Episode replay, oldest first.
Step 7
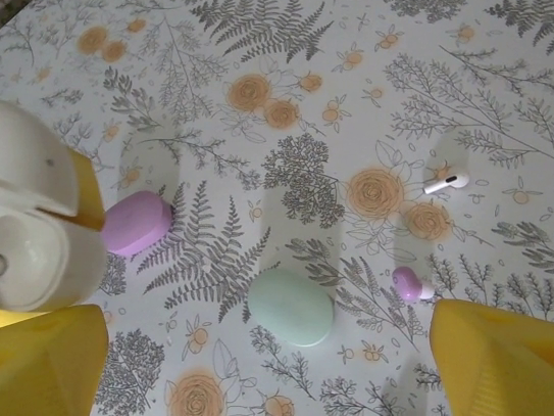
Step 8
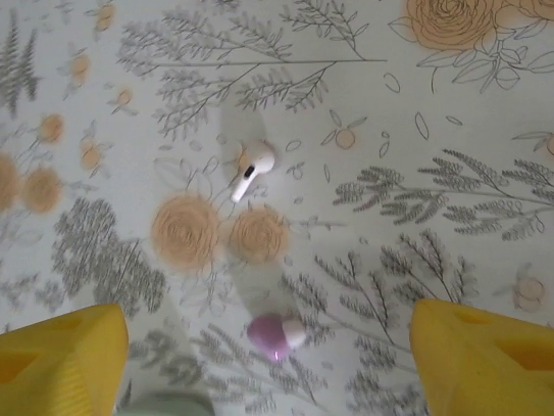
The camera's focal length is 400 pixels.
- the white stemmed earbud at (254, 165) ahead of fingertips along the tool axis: 0.104 m
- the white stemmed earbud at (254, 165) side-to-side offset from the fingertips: 0.005 m to the left
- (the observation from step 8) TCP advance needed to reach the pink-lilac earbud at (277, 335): 0.063 m
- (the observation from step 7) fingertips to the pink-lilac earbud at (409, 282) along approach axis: 0.131 m
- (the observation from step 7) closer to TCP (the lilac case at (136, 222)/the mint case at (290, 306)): the mint case
